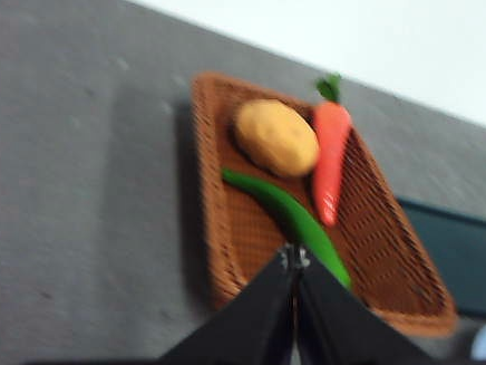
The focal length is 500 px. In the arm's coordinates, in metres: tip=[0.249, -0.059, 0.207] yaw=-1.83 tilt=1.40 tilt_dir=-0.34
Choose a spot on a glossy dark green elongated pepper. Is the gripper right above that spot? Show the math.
Glossy dark green elongated pepper: pixel (289, 212)
Spot straight below the gripper: below the image
Gap right in the image ~ 0.071 m
Gap up in the image ~ 0.248 m
Image right, in the arm's axes = (cos(yaw), sin(yaw)) = (cos(-1.83), sin(-1.83)) = (-0.256, -0.967)
Image up, in the arm's axes = (-sin(yaw), cos(yaw)) = (0.967, -0.256)
Move = gap right * image right + gap up * image up = 0.071 * (-0.256, -0.967) + 0.248 * (0.967, -0.256) = (0.222, -0.132) m
Target = tip + move = (0.249, -0.059) + (0.222, -0.132) = (0.471, -0.191) m
Distance to move = sqrt(0.222**2 + (-0.132)**2) = 0.258 m
Lined up (within 0.02 m)? 0.258 >= 0.02, so no
